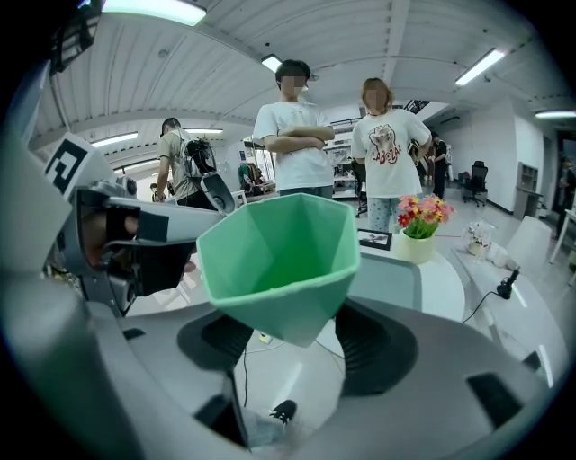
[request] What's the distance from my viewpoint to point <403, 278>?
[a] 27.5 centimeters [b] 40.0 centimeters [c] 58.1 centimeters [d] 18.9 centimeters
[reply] [a] 27.5 centimeters
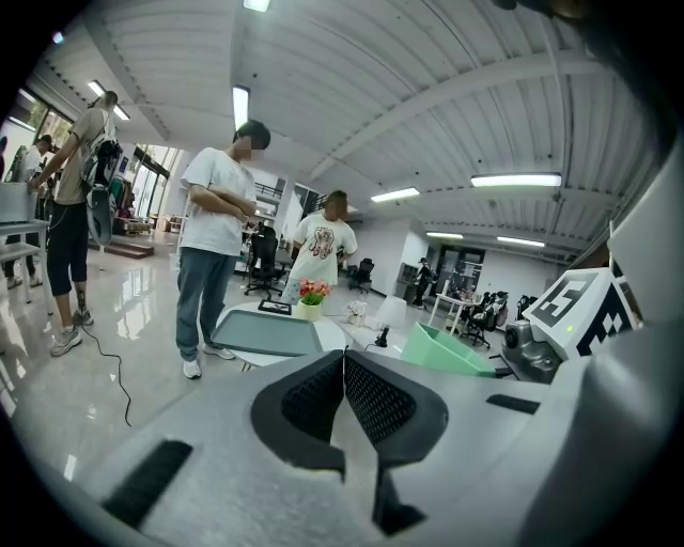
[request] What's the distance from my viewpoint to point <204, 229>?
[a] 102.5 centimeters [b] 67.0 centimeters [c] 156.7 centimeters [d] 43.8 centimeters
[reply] [b] 67.0 centimeters
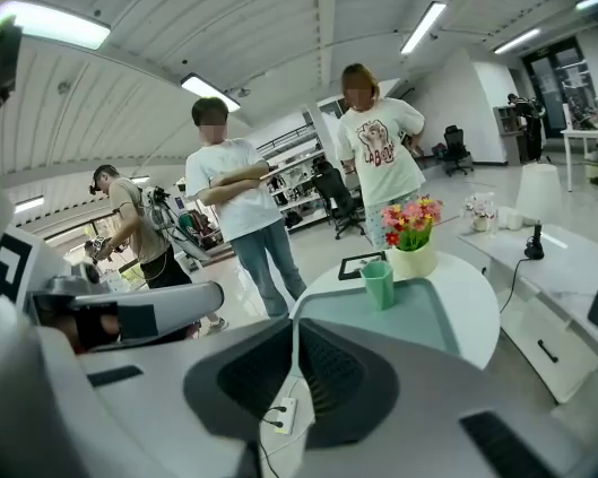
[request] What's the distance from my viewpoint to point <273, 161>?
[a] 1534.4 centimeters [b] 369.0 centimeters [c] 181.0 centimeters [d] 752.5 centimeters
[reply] [b] 369.0 centimeters
